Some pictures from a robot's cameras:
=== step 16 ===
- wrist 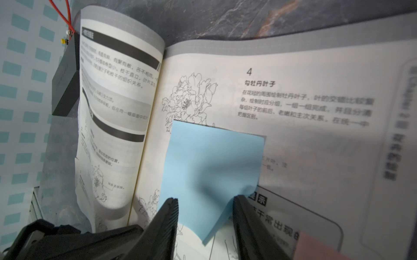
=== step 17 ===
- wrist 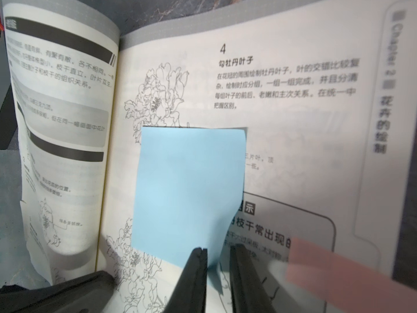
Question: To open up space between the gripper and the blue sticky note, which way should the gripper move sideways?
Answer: Right

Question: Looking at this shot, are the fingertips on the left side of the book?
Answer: Yes

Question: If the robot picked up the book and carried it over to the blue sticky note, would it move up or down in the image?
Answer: Down

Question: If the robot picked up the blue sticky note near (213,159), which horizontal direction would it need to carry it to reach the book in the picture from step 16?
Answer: Right

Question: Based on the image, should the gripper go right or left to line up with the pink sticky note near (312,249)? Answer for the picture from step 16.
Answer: Right

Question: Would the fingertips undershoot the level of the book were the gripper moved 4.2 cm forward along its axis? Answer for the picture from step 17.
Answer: No

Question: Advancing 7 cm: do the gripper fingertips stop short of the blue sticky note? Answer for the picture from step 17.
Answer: No

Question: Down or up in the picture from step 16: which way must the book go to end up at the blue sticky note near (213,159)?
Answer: Down

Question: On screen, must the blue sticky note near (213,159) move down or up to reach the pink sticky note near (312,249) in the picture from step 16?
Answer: Down

